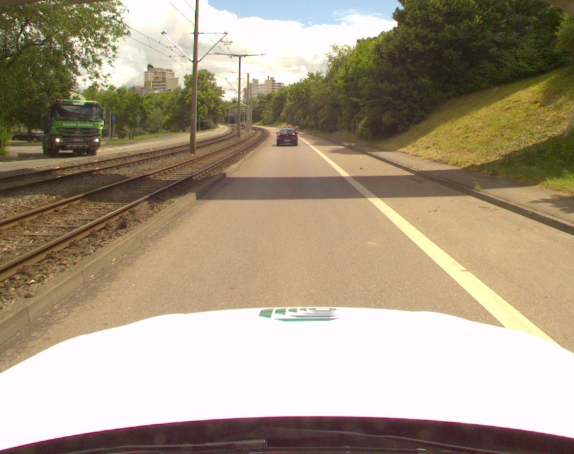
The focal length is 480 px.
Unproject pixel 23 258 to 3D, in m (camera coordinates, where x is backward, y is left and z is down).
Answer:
(-5.92, 3.13, 0.34)

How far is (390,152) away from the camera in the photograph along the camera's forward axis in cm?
2585

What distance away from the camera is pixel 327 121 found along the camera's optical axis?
66.1 metres

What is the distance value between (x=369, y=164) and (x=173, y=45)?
1471 centimetres

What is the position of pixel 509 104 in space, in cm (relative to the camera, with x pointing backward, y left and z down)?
(-2292, -1108, -593)

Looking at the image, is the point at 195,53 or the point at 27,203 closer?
the point at 27,203

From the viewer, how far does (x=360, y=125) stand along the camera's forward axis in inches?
1544

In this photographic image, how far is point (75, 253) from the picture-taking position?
662cm

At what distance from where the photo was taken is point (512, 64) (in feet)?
88.1

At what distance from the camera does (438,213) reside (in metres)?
8.77

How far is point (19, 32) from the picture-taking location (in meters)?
24.8

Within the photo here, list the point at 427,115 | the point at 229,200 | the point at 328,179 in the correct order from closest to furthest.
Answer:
the point at 229,200 → the point at 328,179 → the point at 427,115

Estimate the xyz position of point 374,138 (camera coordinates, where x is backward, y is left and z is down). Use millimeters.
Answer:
(-35673, -6630, -6597)

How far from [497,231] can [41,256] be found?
20.6 feet

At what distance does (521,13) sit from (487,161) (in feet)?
55.0

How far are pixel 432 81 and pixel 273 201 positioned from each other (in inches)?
924

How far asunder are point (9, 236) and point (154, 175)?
8772mm

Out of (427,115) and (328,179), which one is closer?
(328,179)

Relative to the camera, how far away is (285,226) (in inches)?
306

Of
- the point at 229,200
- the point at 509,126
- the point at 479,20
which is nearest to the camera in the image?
the point at 229,200

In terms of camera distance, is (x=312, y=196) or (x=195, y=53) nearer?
(x=312, y=196)

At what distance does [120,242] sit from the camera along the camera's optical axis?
6273mm

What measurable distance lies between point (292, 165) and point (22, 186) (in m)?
10.7
